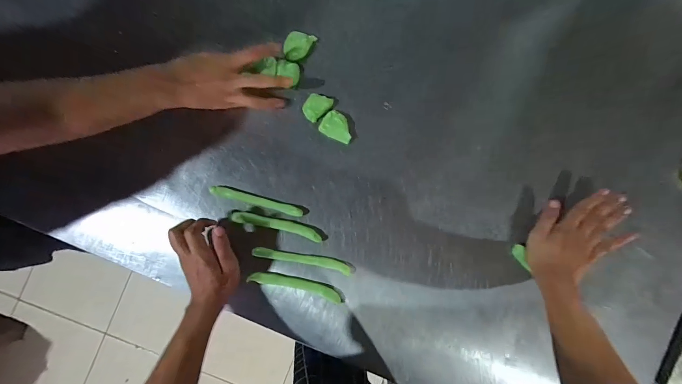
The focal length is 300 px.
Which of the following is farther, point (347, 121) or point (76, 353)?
point (76, 353)

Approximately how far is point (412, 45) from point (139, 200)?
0.513 meters

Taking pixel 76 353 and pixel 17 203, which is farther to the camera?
pixel 76 353

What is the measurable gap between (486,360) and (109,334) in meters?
1.557

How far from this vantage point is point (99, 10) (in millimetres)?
583

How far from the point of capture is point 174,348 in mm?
377

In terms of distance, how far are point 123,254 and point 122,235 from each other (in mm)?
30

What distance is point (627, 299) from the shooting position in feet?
1.640

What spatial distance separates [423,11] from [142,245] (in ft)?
1.971

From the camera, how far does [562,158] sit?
0.504 m

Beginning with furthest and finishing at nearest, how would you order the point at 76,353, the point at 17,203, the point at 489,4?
the point at 76,353 > the point at 489,4 > the point at 17,203

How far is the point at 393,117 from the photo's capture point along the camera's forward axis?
500 millimetres

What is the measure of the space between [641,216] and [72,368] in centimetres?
201.0

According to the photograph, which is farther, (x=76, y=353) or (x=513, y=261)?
(x=76, y=353)

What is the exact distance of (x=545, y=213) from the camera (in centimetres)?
48.3

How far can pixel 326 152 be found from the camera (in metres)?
0.501

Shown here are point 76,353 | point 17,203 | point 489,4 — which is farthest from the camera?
point 76,353

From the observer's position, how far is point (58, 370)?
132.3cm

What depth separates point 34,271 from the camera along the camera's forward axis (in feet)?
4.356

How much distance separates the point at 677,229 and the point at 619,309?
0.530 ft

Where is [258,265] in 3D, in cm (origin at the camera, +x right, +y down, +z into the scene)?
(-13.2, 11.8, 48.2)

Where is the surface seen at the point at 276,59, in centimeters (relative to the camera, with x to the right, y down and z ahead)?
(-10.5, -21.5, 48.6)

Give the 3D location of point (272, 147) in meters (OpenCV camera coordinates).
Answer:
(-0.115, -0.074, 0.498)
